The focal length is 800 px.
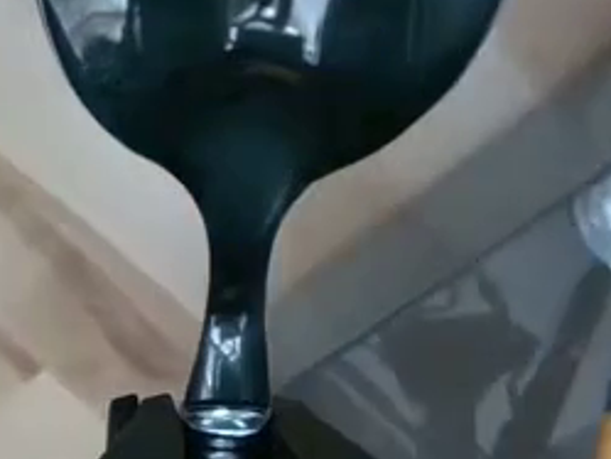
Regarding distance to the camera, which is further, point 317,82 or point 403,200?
point 403,200

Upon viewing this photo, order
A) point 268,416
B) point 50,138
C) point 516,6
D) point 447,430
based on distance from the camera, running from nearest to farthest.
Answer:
point 268,416, point 516,6, point 50,138, point 447,430

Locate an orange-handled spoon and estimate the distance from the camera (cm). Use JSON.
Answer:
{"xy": [276, 40], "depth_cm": 9.9}

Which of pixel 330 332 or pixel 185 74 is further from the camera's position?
pixel 330 332

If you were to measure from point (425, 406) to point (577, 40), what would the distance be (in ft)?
0.379

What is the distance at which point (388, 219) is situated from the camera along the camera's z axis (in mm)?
243

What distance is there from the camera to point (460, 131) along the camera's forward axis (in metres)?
0.233

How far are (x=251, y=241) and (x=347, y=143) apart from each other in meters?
0.018

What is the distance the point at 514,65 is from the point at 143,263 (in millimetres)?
121

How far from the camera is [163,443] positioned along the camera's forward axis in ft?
0.287

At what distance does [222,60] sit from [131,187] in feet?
0.502

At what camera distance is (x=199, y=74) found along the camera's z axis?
99 mm

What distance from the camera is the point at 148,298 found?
0.848 feet

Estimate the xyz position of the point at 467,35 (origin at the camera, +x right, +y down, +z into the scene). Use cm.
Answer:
(1.9, -2.4, 10.8)

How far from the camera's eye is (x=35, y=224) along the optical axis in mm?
252

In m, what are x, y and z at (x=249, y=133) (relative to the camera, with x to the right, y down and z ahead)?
(-0.007, -0.012, 0.101)

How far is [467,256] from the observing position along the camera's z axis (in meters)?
0.244

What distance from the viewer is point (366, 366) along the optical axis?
0.260 meters
